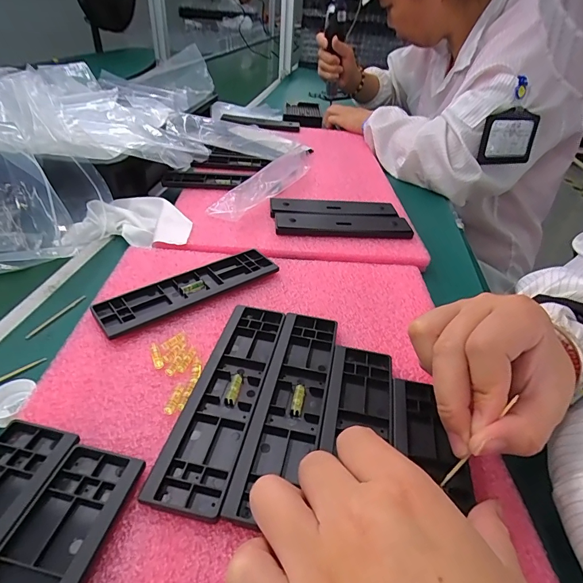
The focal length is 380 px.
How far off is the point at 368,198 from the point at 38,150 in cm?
41.1

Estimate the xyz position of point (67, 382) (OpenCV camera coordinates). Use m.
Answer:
(-0.149, 0.061, 0.252)

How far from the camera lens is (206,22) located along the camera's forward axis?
230.0 centimetres

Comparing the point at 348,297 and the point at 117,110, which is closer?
the point at 348,297

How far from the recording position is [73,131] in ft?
1.48

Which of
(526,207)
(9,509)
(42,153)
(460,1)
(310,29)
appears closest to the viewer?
(9,509)

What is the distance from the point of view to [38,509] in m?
0.19

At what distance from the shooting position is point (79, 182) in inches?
17.15

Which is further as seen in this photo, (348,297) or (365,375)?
(348,297)

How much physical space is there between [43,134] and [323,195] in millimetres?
342

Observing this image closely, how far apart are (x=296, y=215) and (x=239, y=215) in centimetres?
6.8

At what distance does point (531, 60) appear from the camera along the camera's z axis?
54.5 centimetres

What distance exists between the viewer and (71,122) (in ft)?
1.52

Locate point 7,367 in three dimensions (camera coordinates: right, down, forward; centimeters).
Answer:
(-20.9, 5.6, 28.0)

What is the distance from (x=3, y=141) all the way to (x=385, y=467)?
0.38 metres

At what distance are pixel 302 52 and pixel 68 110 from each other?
134.8 cm

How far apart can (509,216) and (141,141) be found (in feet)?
2.28

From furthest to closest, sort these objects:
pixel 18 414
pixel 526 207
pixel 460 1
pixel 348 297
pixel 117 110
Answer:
1. pixel 526 207
2. pixel 460 1
3. pixel 117 110
4. pixel 348 297
5. pixel 18 414

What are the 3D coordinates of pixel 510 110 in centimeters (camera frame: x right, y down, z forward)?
(32.1, -26.6, 55.6)

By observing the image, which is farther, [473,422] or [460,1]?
[460,1]

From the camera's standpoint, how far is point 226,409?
0.24m

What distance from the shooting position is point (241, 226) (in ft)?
1.43

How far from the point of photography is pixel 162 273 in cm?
35.6
